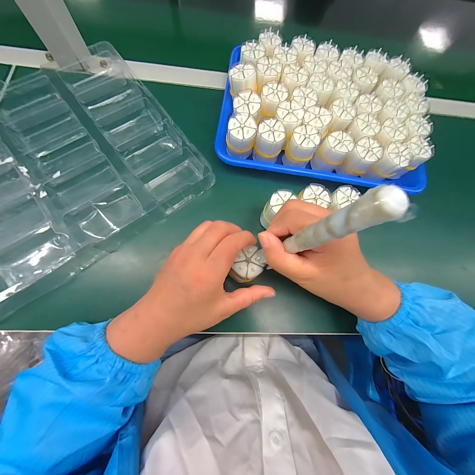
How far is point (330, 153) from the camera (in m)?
0.282
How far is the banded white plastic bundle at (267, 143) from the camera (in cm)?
29.3
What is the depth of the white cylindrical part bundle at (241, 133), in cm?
28.9
